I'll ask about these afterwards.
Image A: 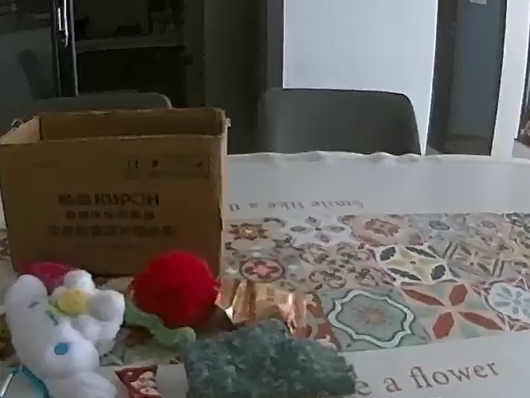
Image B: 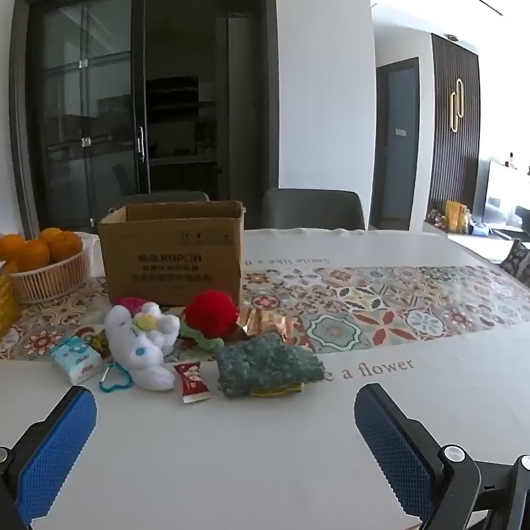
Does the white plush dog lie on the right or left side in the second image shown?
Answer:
left
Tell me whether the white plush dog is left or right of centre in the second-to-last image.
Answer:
left
